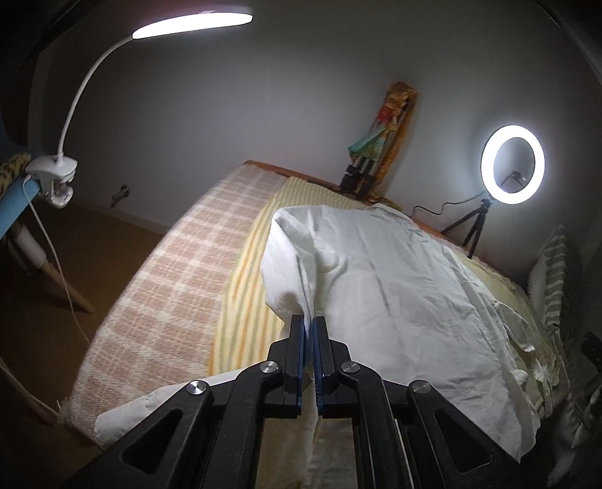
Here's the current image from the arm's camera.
Pixel <253, 439> further away than pixel <464, 309>?
(1) No
(2) Yes
(1)

How much greater is the camera distance to pixel <349, 242> than to pixel <260, 402>?
(1) 28 cm
(2) 15 cm
(3) 54 cm
(1)

Which sits in front relative to the camera, pixel <148, 204> or pixel <221, 234>?
(1) pixel <148, 204>
(2) pixel <221, 234>
(2)

how far away is pixel <341, 265> from the camera in this shot
(1) 29 cm
(2) 6 cm
(3) 13 cm
(4) 63 cm
(1)

Pixel <148, 204> to pixel <464, 309>, how far?
(1) 93 cm
(2) 53 cm
(1)

